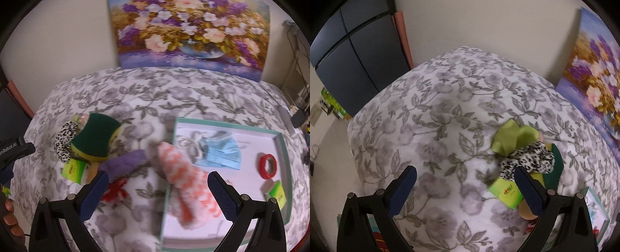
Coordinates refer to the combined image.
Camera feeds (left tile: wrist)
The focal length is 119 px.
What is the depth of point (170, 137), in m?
0.24
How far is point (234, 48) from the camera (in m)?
0.27
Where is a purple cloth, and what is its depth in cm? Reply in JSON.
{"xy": [126, 163], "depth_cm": 17.3}
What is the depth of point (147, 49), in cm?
34.0
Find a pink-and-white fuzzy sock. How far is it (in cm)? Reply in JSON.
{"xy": [186, 182], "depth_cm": 14.6}
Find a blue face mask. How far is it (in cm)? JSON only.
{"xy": [223, 151], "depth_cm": 18.2}
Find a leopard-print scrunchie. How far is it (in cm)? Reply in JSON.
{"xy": [64, 139], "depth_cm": 16.4}
